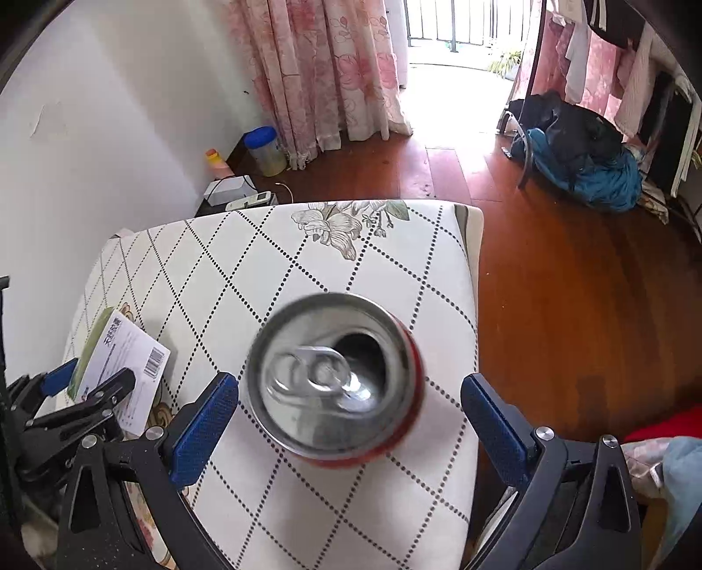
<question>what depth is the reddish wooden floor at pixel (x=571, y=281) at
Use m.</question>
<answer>0.62 meters</answer>
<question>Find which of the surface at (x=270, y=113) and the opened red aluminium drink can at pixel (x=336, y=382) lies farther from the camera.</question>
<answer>the surface at (x=270, y=113)</answer>
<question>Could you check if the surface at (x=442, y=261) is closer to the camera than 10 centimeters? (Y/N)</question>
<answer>N</answer>
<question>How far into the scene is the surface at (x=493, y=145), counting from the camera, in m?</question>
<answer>0.92 meters</answer>
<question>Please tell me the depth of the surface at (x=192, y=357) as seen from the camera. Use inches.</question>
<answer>8 inches</answer>
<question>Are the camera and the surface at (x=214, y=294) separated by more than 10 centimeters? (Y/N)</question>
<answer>Y</answer>
